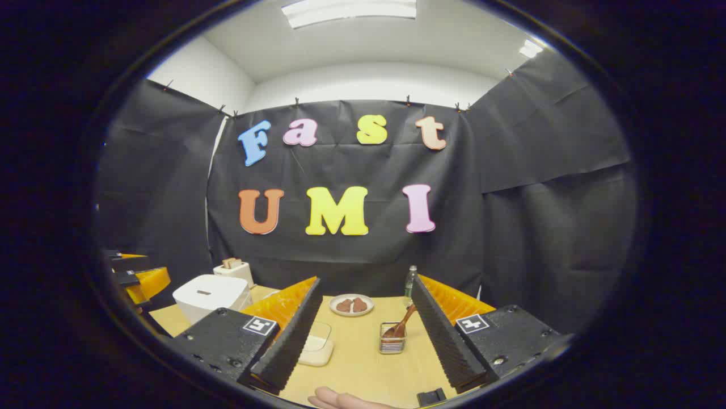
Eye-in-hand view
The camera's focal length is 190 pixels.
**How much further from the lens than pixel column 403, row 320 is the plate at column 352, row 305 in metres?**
Approx. 0.292 m.

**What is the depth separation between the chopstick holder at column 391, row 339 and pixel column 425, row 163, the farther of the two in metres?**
Approx. 0.698 m.

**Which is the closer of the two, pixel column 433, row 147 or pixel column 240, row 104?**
Pixel column 433, row 147.

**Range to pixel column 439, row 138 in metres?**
Approx. 1.108 m.

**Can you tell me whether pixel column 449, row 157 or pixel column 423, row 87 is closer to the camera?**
Pixel column 449, row 157.

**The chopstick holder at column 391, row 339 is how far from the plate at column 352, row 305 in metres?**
Approx. 0.384 m.

